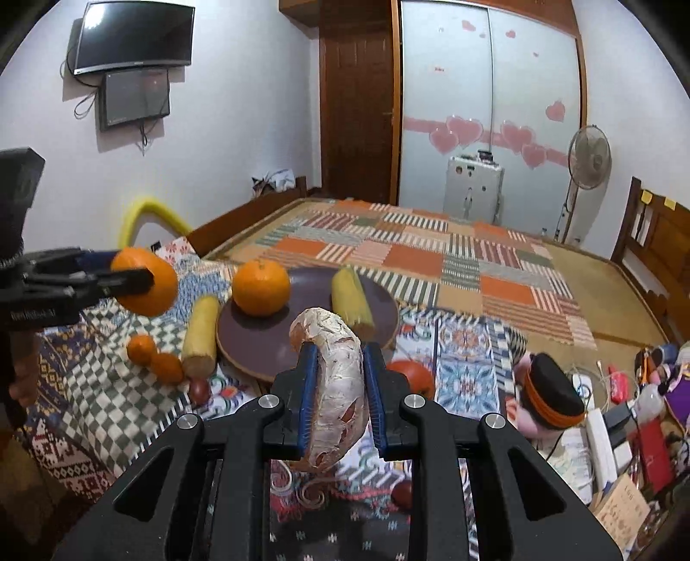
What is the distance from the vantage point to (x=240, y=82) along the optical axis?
1406 mm

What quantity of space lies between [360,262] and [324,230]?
0.962 feet

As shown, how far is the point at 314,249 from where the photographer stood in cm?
89.1

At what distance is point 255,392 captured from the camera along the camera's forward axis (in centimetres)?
21.7

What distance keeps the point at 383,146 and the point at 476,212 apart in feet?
4.344

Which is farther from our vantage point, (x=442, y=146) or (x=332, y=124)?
(x=332, y=124)

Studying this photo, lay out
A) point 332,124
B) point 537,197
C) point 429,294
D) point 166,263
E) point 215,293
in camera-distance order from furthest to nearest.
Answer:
point 332,124, point 537,197, point 429,294, point 215,293, point 166,263

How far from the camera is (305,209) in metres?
1.267

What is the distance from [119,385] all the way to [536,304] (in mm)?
903

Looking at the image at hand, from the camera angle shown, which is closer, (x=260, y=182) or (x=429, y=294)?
(x=429, y=294)

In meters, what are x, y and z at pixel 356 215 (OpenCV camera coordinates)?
(0.087, -0.321, 1.175)

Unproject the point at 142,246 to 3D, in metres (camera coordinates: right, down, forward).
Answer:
(-1.023, -0.214, 1.122)

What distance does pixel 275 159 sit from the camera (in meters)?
2.088

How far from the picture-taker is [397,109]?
5.336 ft

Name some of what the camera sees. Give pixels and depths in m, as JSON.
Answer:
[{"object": "plate", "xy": [258, 345], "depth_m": 0.258}]

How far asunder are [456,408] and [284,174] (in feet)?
6.667

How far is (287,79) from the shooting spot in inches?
73.88

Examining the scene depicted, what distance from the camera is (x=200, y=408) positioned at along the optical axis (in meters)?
0.196
